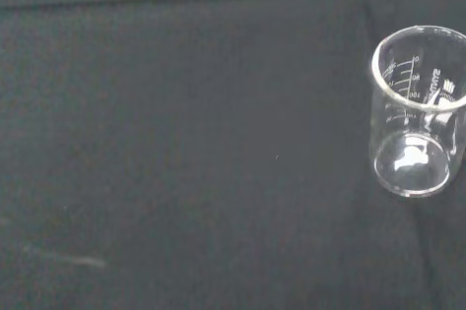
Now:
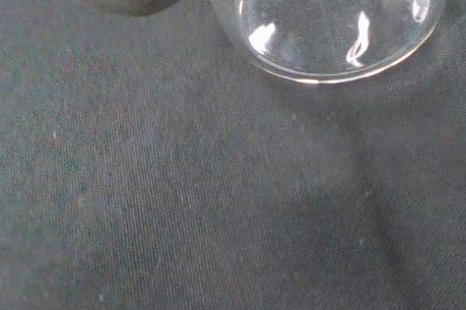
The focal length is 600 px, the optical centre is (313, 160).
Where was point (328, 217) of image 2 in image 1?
[405, 225]
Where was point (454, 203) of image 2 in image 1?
[454, 227]
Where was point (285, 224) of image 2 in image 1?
[388, 226]
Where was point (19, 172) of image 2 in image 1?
[290, 192]
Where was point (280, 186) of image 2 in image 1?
[388, 211]
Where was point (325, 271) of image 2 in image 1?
[402, 244]
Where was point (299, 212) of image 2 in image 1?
[394, 222]
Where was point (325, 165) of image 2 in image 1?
[406, 206]
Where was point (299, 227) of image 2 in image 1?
[394, 227]
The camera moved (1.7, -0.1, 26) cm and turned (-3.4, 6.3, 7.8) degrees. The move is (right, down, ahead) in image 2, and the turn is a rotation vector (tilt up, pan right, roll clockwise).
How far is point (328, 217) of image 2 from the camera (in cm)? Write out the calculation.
Match in image 1: (405, 225)
Lens distortion: small
Without the rotation = (405, 225) rotated by (3.4, -6.3, -7.8) degrees = (344, 180)
Shift in y = 180 - 217 = -37 px
Pixels from centre = 180 - 160 = 20 px
Depth = (focal length * move down - pixels from centre * move ahead) / shift = (600 * (-0.1) - 20 * 26) / (-37) = (-60 - 520) / (-37) = -580 / (-37) = 15.7 cm
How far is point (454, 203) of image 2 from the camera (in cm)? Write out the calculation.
Match in image 1: (454, 227)
Lens distortion: small
Without the rotation = (454, 227) rotated by (3.4, -6.3, -7.8) degrees = (391, 175)
Shift in x = 391 - 454 = -63 px
Pixels from centre = 391 - 313 = 78 px
Depth = (focal length * move right - pixels from centre * move ahead) / shift = (600 * 1.7 - 78 * 26) / (-63) = (1020 - 2028) / (-63) = -1008 / (-63) = 16.0 cm
